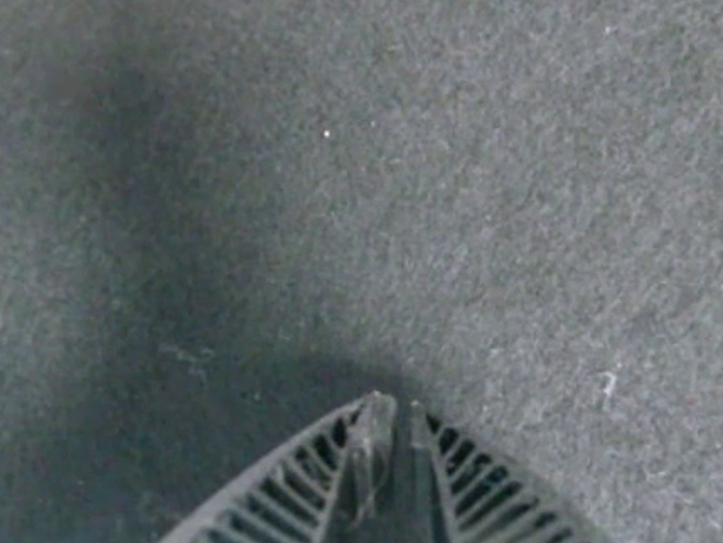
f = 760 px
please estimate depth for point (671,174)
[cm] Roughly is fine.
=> It's 14cm away.
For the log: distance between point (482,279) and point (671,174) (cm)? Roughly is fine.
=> Looks like 4cm.
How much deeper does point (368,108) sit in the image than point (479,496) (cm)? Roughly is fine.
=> Point (368,108) is 4cm farther back.
